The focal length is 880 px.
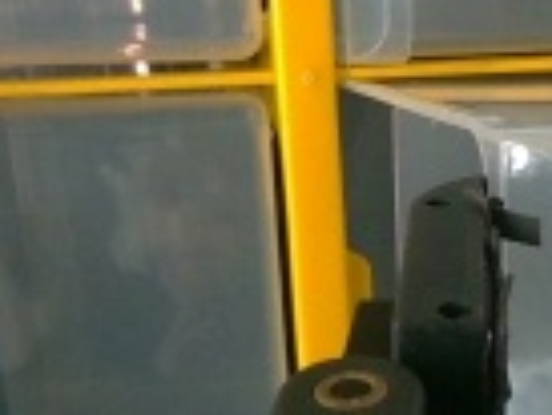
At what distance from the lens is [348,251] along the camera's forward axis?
19.0 cm

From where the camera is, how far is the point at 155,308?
19.4 centimetres

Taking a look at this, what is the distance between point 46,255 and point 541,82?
0.108 metres

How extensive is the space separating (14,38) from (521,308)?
124 mm

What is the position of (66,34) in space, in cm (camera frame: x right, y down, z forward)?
(-3.8, -3.3, 18.1)

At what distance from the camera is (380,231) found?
0.191m

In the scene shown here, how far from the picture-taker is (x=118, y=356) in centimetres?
19.5

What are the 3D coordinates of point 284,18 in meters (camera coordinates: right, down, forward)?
(0.003, -0.037, 0.178)

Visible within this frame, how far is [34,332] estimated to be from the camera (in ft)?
0.631

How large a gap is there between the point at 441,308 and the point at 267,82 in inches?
4.40

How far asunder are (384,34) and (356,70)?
0.011 meters

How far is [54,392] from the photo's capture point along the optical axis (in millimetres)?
196

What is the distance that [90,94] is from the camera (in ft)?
0.604

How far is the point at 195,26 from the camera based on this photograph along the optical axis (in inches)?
7.20

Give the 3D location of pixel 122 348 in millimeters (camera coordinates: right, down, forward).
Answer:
(-31, 30, 195)

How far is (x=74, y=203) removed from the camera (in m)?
0.188
